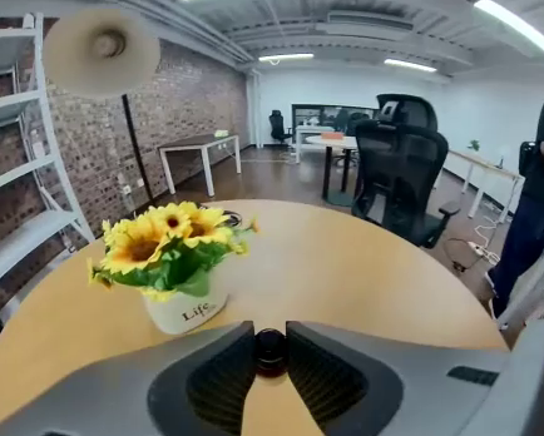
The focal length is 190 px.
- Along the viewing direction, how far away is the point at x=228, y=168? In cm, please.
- The camera is 380.9 cm from the point at x=228, y=168.
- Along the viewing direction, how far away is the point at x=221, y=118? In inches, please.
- Around 159.0 in.
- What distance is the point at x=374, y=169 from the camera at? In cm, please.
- Looks like 96.4 cm.
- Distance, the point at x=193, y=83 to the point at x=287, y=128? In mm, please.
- About 3238 mm, straight-line.
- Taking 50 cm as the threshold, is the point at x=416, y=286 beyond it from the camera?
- No.
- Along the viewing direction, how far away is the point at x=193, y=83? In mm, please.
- Close to 2884 mm.
